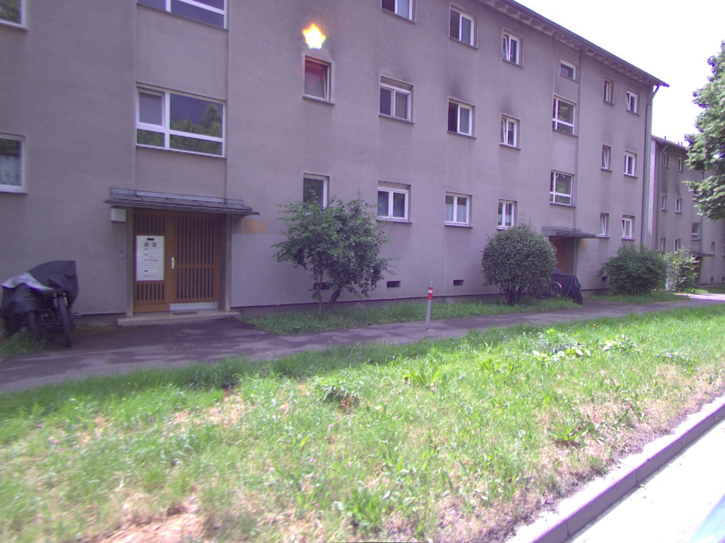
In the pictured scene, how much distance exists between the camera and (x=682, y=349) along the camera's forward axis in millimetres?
6317

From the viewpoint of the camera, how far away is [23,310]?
21.3ft

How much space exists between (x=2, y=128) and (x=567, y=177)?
17485mm

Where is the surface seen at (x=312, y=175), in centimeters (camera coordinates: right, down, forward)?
(-126, -232, 1136)

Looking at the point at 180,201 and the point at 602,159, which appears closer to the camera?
the point at 180,201

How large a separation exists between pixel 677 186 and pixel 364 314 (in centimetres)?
2997

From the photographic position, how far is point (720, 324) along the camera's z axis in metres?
8.80

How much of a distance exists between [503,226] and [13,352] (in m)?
13.4

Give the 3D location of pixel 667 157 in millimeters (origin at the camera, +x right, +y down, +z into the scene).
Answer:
(19963, -7222, 28527)

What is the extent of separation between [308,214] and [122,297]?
425cm

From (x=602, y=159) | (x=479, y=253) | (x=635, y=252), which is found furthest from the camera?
(x=602, y=159)

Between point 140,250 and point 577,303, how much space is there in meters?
12.0

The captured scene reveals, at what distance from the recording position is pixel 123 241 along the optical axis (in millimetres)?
9033

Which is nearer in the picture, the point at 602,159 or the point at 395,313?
the point at 395,313

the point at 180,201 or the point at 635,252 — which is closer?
the point at 180,201

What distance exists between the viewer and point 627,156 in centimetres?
1926

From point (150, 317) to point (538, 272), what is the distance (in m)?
9.73

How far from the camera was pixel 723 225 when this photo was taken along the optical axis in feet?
111

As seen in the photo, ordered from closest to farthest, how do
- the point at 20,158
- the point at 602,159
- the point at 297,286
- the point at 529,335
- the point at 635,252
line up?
1. the point at 529,335
2. the point at 20,158
3. the point at 297,286
4. the point at 635,252
5. the point at 602,159

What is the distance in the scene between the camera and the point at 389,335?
25.6 feet

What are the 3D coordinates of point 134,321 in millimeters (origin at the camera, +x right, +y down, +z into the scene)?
(-4441, 946, 8994)

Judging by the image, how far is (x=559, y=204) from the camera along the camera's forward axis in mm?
16841

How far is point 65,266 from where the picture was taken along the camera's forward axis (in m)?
7.59
